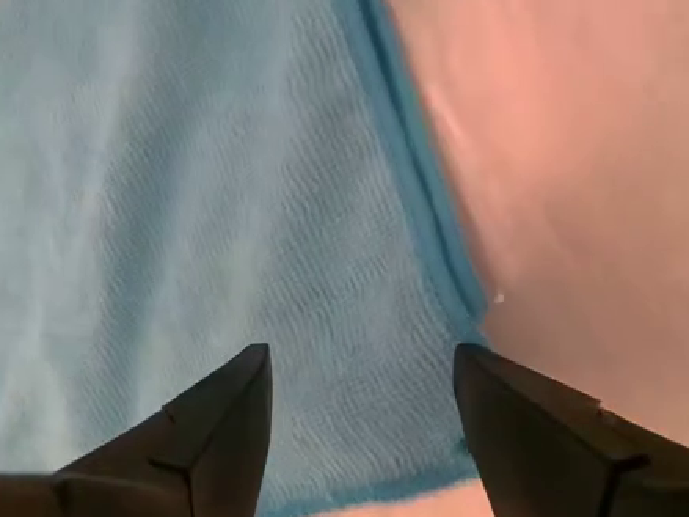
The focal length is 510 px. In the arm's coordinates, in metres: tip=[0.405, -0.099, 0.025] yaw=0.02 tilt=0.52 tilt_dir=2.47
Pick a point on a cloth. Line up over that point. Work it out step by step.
Cloth: at (135, 195)
Going straight down, the gripper lands at: (400, 357)
Error right in the picture ≈ -0.095 m
Error up in the picture ≈ 0.050 m
Picture right, in the arm's axes = (cos(yaw), sin(yaw)) = (cos(0.02), sin(0.02)) = (1.000, 0.020)
Picture up, in the arm's axes = (-sin(yaw), cos(yaw)) = (-0.020, 1.000)
Move = error right * picture right + error up * picture up = -0.095 * (1.000, 0.020) + 0.050 * (-0.020, 1.000) = (-0.096, 0.048) m
Target = tip + move = (0.405, -0.099) + (-0.096, 0.048) = (0.309, -0.051) m
Distance to move = sqrt((-0.096)^2 + 0.048^2) = 0.107 m
Lined up before the move (within 0.02 m)? 0.107 >= 0.02, so no
